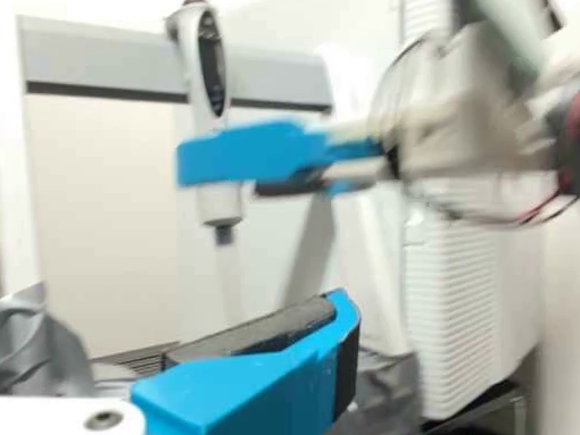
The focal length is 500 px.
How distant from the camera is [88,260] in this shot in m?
0.910

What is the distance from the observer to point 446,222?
46.1 centimetres

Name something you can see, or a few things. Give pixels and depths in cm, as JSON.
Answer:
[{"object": "pipette", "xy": [206, 102], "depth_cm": 33.5}]

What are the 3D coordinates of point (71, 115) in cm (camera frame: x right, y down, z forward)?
(-40.1, -18.7, 92.3)

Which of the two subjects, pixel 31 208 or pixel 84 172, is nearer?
pixel 31 208

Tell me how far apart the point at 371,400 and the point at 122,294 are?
2.149ft

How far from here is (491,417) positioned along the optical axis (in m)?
0.695

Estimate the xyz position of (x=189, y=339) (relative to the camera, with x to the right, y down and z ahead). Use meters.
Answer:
(-0.140, 0.170, 0.684)

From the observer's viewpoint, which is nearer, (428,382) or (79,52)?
(79,52)

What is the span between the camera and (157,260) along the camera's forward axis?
38.62 inches

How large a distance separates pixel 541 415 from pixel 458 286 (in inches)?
15.16

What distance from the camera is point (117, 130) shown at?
0.962 meters

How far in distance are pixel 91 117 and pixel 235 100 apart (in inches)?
24.69

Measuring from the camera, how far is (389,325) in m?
0.419

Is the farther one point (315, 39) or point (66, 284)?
point (66, 284)

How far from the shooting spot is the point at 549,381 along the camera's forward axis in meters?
0.706

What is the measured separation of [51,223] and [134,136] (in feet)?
0.744

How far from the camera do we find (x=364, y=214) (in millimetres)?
442
